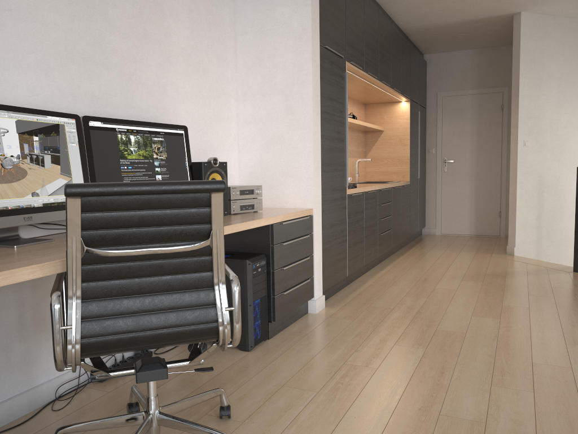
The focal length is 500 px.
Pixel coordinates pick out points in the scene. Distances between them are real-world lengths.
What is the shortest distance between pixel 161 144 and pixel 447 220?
5.77m

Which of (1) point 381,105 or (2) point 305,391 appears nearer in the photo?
(2) point 305,391

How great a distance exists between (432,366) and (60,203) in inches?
76.6

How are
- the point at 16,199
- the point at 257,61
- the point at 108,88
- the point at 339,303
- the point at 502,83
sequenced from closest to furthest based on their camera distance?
the point at 16,199
the point at 108,88
the point at 257,61
the point at 339,303
the point at 502,83

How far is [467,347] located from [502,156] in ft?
16.5

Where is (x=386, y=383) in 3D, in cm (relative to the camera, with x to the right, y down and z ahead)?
(47, 79, 238)

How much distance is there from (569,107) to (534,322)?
11.9 feet

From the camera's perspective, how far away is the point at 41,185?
202cm

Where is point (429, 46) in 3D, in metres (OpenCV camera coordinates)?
(1.96, -2.37, 6.99)

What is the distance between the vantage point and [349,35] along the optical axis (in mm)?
4132

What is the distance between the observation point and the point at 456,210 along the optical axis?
24.6ft

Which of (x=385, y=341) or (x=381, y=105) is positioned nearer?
(x=385, y=341)

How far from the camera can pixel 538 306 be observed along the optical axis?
3.64 meters

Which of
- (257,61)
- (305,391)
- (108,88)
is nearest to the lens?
(305,391)

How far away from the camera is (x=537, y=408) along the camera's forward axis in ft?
6.92

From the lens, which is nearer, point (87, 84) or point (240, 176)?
point (87, 84)

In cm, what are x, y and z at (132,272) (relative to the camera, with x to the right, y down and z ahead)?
(-50, 18, 159)

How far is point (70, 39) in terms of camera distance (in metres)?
2.32

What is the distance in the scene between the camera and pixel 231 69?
3.61m

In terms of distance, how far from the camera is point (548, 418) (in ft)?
6.65

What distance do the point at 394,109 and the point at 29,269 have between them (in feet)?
18.7

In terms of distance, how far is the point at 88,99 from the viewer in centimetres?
243

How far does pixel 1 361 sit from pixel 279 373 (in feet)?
4.06
